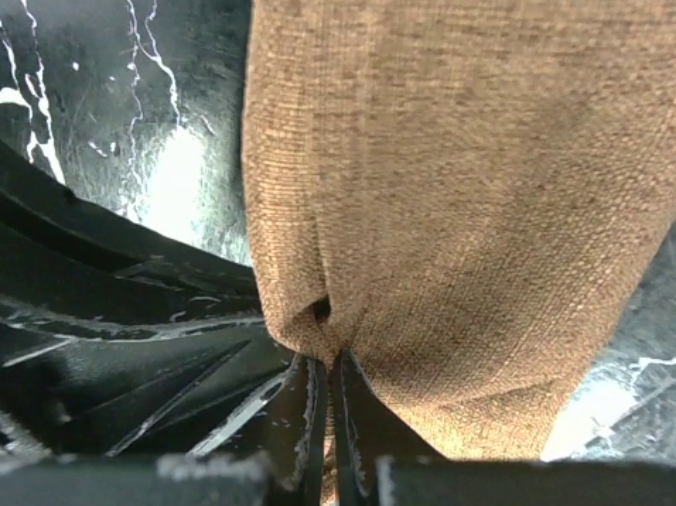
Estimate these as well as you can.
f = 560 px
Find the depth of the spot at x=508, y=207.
From the lens, the spot at x=508, y=207 is about 10.9 centimeters away.
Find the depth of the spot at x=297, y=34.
From the lens, the spot at x=297, y=34 is about 9.3 centimeters away.
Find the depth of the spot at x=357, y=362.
From the lens, the spot at x=357, y=362 is about 12.6 centimeters away.
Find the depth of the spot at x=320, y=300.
From the lens, the spot at x=320, y=300 is about 12.5 centimeters away.
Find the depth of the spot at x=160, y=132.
From the lens, the spot at x=160, y=132 is about 16.6 centimeters away.
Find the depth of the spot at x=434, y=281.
From the lens, the spot at x=434, y=281 is about 12.0 centimeters away.
